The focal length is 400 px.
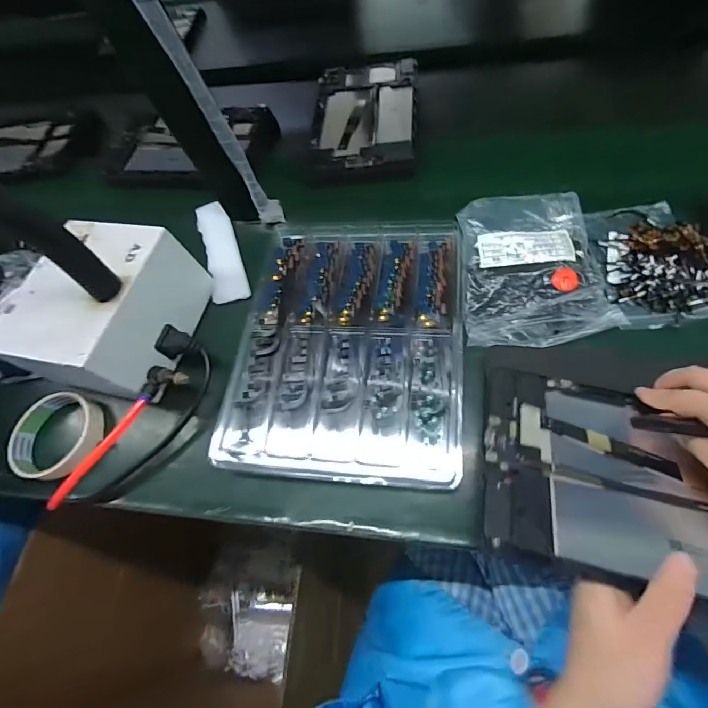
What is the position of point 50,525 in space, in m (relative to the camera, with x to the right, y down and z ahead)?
(-0.435, 0.244, 0.654)

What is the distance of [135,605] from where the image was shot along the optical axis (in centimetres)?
74.1

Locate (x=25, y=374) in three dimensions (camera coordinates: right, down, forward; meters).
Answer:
(-0.367, 0.020, 0.497)

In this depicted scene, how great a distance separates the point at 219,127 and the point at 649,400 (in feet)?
1.55

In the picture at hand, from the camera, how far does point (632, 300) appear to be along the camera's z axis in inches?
14.90

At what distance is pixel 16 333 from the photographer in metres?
0.41

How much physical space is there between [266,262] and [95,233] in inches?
6.85

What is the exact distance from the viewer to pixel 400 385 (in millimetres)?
373

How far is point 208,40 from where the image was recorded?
900 millimetres

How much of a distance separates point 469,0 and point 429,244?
1302mm

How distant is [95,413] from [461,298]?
1.335 ft

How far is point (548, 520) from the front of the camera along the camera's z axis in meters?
0.25

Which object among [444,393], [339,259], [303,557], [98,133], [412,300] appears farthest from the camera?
[98,133]

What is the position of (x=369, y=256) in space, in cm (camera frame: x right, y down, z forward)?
(2.0, -11.2, 44.9)

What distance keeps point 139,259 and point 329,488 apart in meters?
0.29

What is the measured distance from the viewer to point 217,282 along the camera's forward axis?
0.50 meters

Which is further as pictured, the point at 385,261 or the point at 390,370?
the point at 385,261

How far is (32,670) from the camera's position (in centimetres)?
63.2

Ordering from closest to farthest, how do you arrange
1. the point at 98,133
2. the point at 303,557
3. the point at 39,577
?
1. the point at 303,557
2. the point at 39,577
3. the point at 98,133

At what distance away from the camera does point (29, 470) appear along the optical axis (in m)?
0.46

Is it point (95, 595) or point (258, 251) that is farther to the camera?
point (95, 595)

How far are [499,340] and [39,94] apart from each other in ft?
4.84

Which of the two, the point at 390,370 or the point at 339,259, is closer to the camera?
the point at 390,370
